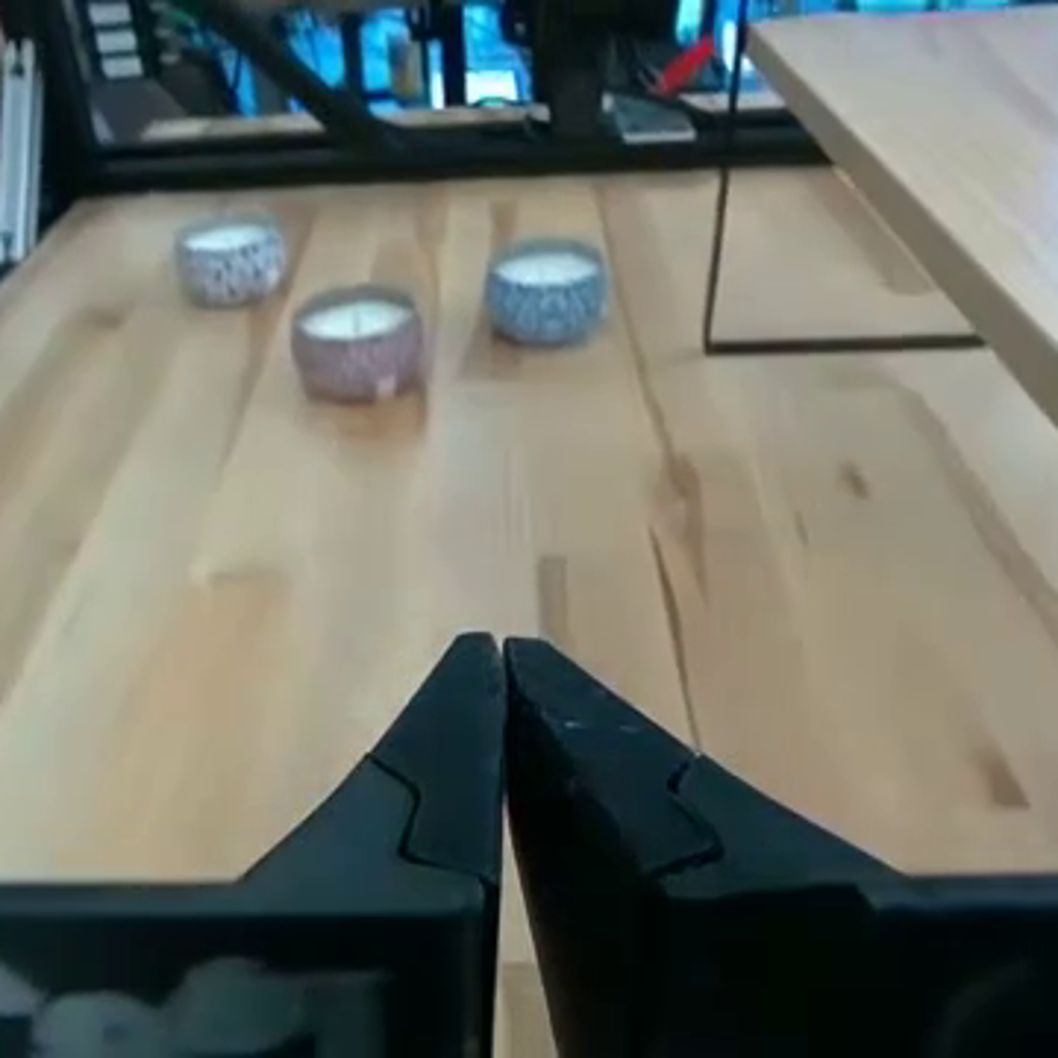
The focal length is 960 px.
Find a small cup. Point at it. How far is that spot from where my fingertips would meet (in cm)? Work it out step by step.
Where the fingertips would meet: at (519, 688), depth ≈ 10.9 cm
Small cup: at (545, 283), depth ≈ 46.6 cm
Forward = object depth - fingertip depth = 46.6 - 10.9 = 35.7 cm
Right of the fingertips ≈ 4.7 cm
Down from the fingertips ≈ -13.6 cm
Straight-line distance = √(forward² + right² + down²) = √(35.7² + 4.7² + (-13.6)²) = 38.5 cm
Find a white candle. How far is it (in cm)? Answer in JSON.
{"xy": [368, 318], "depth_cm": 44.4}
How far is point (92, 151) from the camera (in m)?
0.709
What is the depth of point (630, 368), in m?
0.462
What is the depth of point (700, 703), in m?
0.298
